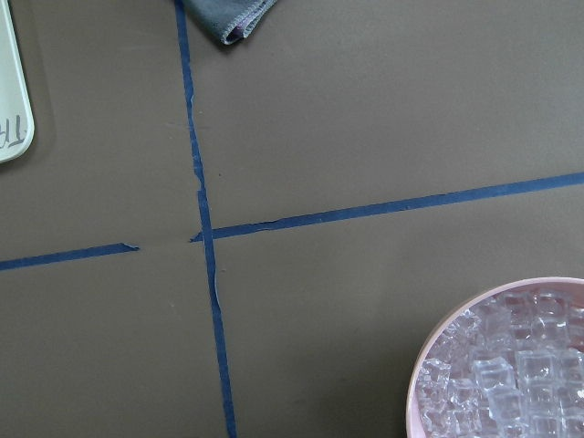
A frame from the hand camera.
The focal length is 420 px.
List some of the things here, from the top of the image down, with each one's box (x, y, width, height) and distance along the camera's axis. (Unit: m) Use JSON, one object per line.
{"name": "white plastic tray", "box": [0, 0, 34, 163], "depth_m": 0.459}
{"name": "clear ice cube", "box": [533, 288, 38, 31], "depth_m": 0.327}
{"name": "clear ice cube", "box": [497, 291, 36, 34], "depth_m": 0.330}
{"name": "clear ice cube", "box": [531, 317, 38, 32], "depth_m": 0.326}
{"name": "clear ice cube", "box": [510, 321, 24, 29], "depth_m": 0.328}
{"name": "clear ice cube", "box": [516, 350, 41, 31], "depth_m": 0.325}
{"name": "clear ice cube", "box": [473, 357, 43, 35], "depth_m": 0.330}
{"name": "clear ice cube", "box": [448, 379, 31, 30], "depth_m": 0.336}
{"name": "clear ice cube", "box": [523, 381, 35, 33], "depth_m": 0.323}
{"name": "clear ice cube", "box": [488, 389, 34, 37], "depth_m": 0.328}
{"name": "clear ice cube", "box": [452, 407, 29, 27], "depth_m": 0.335}
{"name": "clear ice cube", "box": [421, 408, 32, 29], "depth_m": 0.341}

